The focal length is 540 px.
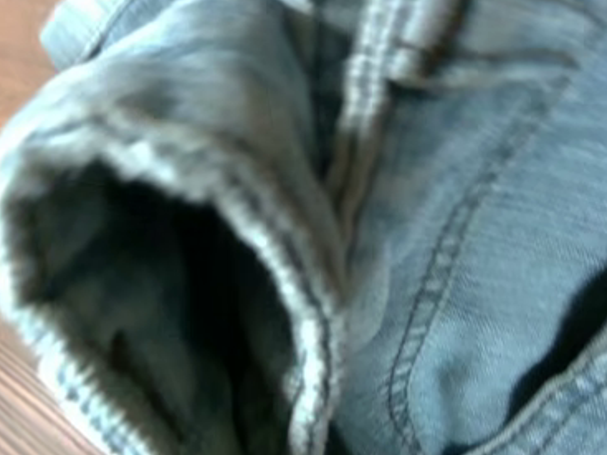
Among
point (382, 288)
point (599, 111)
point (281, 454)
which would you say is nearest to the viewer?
point (281, 454)

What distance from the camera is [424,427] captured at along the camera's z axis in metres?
0.193

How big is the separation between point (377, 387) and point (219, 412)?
12.0 cm

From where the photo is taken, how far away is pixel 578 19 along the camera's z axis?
0.496ft

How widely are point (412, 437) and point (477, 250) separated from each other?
0.074 metres

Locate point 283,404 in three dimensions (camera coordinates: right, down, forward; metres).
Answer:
(-0.003, 0.024, 0.074)

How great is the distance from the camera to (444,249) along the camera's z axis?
17.0 cm

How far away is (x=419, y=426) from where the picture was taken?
0.633ft

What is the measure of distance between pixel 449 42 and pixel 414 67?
1.2 centimetres

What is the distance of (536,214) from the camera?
160mm

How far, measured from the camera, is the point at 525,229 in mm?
161

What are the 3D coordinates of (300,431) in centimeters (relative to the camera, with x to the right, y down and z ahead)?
(-0.1, 2.6, 7.1)

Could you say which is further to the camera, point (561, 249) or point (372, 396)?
point (372, 396)

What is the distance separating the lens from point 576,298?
0.541 ft

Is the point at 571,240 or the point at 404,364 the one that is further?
the point at 404,364

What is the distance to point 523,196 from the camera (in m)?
0.161

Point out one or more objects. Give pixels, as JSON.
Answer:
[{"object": "shorts", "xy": [166, 280]}]

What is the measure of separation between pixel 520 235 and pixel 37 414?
28.3 centimetres
